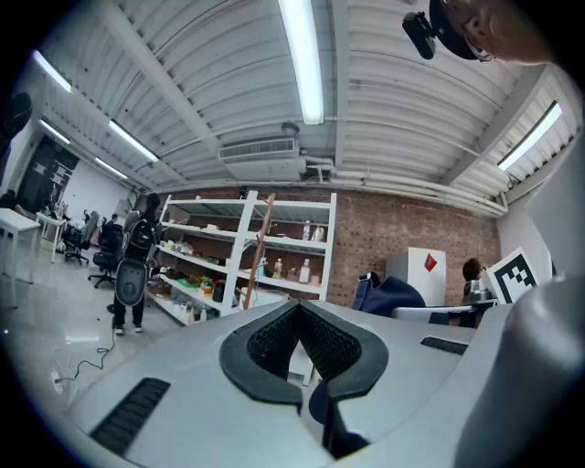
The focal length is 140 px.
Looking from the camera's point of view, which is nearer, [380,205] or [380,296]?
[380,296]

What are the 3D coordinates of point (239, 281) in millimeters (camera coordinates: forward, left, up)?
(1961, 846, -744)

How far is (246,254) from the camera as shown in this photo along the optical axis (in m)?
2.078

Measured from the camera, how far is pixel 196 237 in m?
2.444

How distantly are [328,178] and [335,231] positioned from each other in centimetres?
81.4

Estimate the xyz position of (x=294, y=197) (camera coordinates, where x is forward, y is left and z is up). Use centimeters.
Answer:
(226.9, 1.2, 59.2)

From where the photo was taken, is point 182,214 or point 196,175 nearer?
point 182,214

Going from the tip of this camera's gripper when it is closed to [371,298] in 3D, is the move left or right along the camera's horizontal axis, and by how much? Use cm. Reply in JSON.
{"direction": "right", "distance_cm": 10.0}

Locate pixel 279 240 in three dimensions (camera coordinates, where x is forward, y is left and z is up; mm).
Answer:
(1399, 166, -78)

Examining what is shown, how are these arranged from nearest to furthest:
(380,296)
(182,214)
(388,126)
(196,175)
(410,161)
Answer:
1. (380,296)
2. (388,126)
3. (410,161)
4. (182,214)
5. (196,175)

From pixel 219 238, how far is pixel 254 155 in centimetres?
146.7

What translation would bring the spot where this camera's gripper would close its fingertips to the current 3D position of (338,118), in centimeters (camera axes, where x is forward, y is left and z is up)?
(105.3, -44.1, 125.2)

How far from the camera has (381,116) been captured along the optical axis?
1.147 meters

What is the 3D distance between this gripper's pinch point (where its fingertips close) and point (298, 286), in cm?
118.6

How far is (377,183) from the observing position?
1.771 m

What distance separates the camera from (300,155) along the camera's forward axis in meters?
1.913

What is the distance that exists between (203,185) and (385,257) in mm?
3814

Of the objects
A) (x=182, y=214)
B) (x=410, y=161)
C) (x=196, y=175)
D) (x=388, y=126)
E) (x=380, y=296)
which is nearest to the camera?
(x=380, y=296)

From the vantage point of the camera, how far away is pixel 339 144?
1513 millimetres

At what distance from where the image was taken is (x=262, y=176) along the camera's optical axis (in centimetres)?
223.5

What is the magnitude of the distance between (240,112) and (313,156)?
124.7cm

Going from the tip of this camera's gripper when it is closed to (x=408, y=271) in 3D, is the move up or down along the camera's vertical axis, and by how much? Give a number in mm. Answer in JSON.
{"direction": "down", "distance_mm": 322}

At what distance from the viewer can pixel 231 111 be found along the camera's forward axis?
1.378 meters

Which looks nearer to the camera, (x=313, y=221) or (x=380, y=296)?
(x=380, y=296)

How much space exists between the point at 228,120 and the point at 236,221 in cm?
161.8

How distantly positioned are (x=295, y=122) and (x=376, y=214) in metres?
1.732

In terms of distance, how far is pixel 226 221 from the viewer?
7.821 ft
